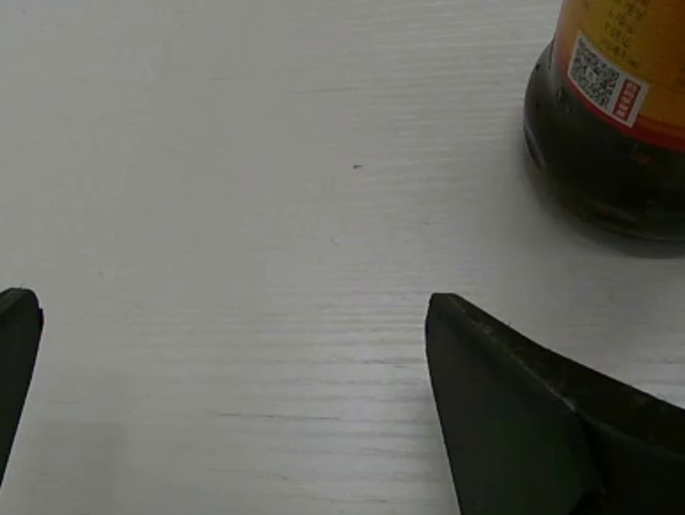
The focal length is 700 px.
Q: What is the depth value of the spot at pixel (552, 322)?
A: 18.1cm
Q: Determine the distance from the spot at pixel (494, 134) to the spot at pixel (520, 132).
A: 0.7cm
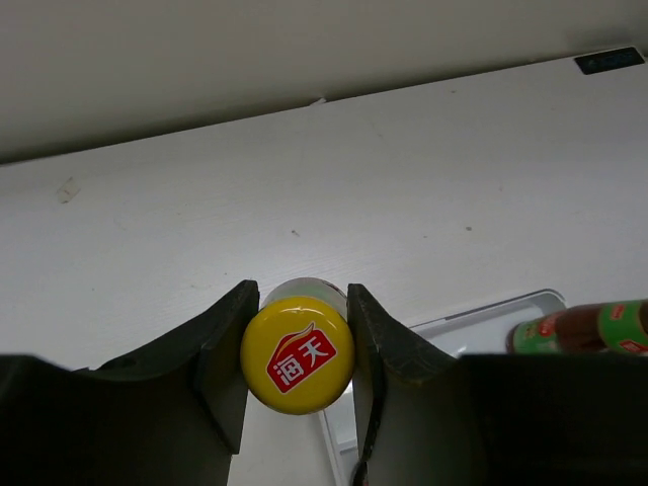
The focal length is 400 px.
Q: What is the depth value of the spot at pixel (338, 407)?
A: 38.2cm
Q: Determine the distance from the spot at pixel (109, 49) to the spot at pixel (395, 123).
A: 33.6cm
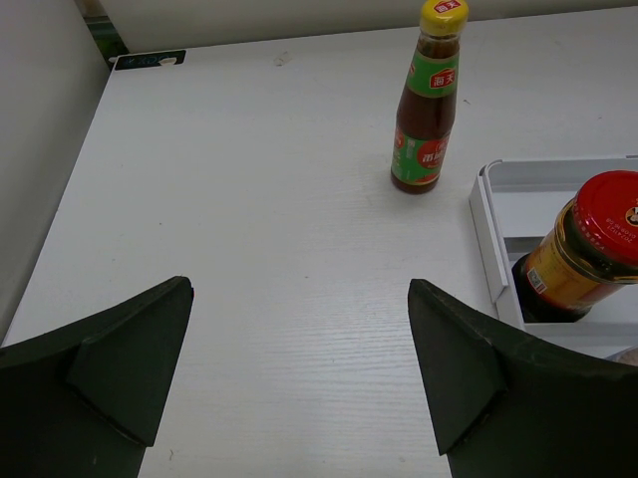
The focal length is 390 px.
Q: What is the depth value of the spot at pixel (433, 407)?
A: 11.9cm
Q: Determine the distance from the spot at pixel (93, 305) to the spot at pixel (433, 407).
A: 38.2cm
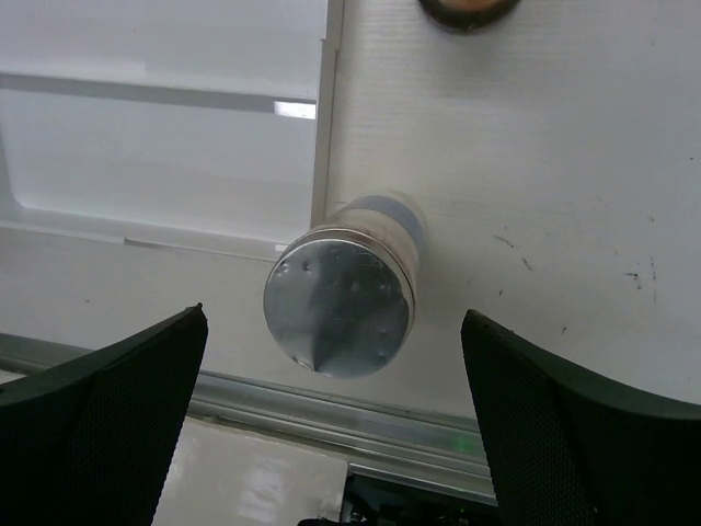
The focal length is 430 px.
Q: What is the depth value of the spot at pixel (33, 459)?
A: 6.9cm
Q: Determine the distance from the spot at pixel (108, 494) to the spot at pixel (527, 320).
A: 27.4cm
